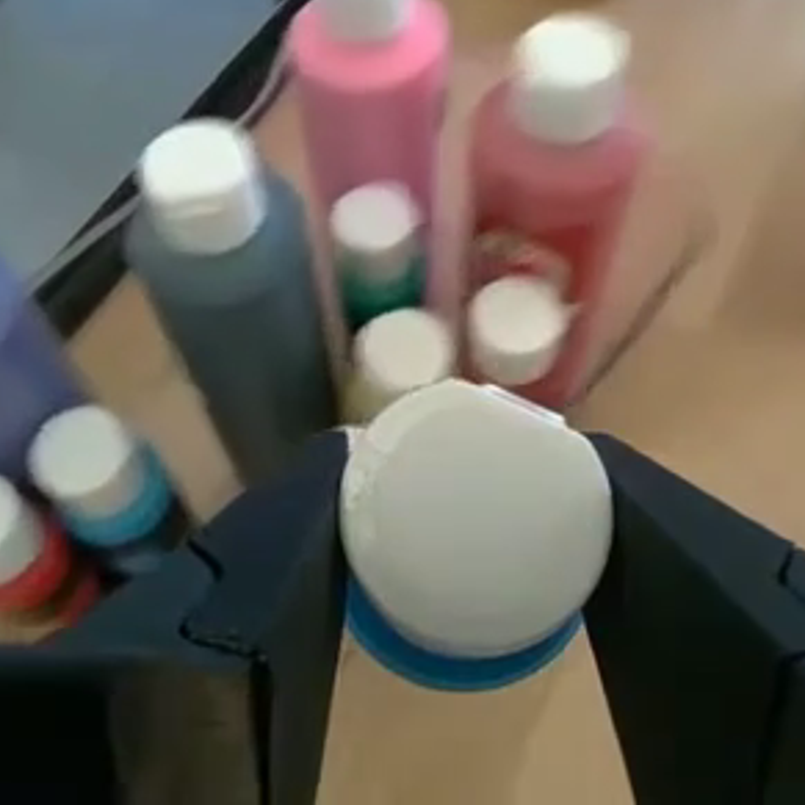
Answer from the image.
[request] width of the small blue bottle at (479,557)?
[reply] 2.6cm
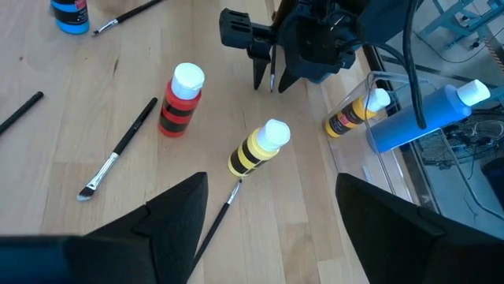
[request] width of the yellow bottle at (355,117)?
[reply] 3.5cm
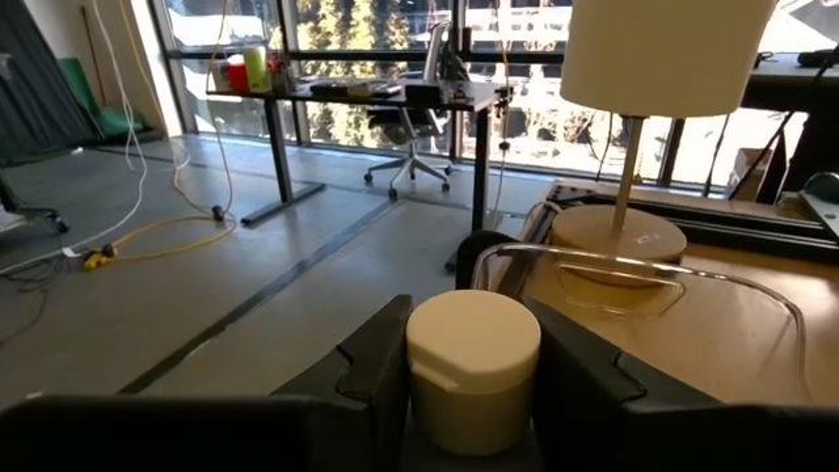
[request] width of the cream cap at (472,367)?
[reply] 2.5cm
